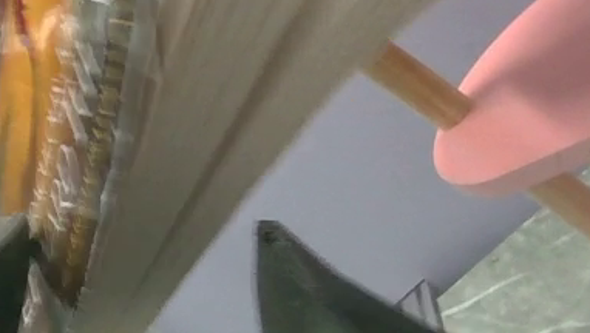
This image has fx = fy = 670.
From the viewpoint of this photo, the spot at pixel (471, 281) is 74.5 cm away.
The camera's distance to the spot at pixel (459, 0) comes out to 67.7 cm.
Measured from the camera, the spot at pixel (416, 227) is 78.6 cm away.
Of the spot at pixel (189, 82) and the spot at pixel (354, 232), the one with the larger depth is the spot at pixel (354, 232).
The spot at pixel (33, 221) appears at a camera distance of 13.4 cm.
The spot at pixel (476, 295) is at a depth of 72.3 cm.
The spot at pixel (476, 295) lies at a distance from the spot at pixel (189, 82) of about 67.1 cm.
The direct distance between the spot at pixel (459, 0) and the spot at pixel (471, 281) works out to 28.7 cm.
